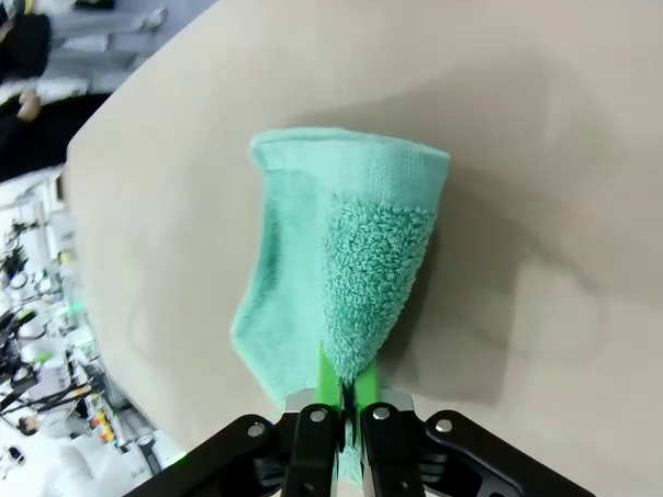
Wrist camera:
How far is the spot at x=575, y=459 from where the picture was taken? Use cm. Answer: 16.3
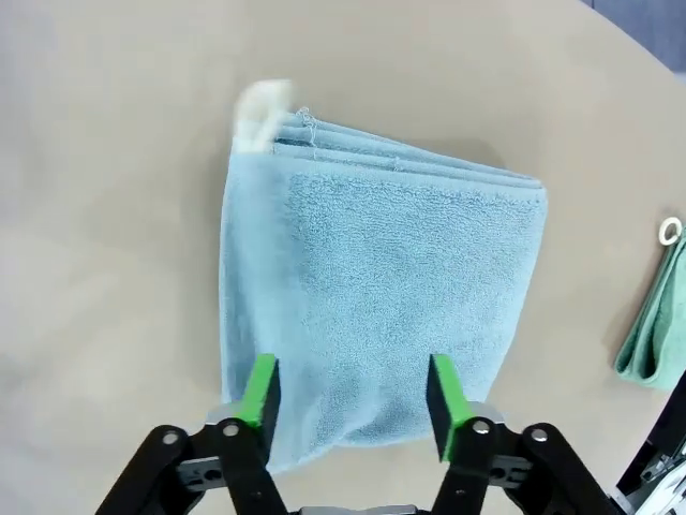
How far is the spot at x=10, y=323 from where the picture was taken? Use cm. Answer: 17.2
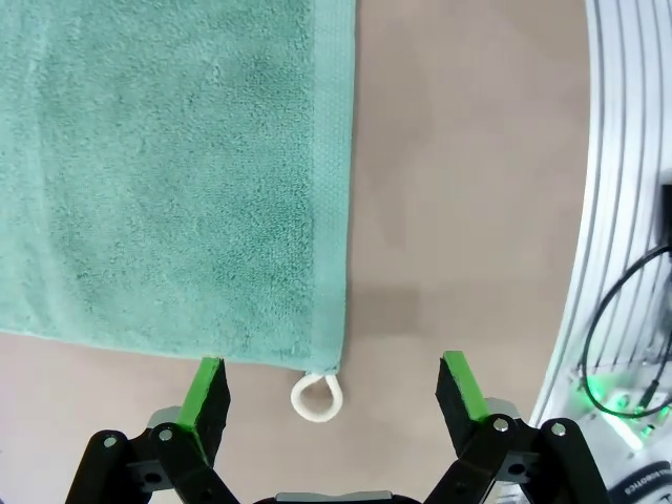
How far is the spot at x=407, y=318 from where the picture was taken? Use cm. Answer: 18.5
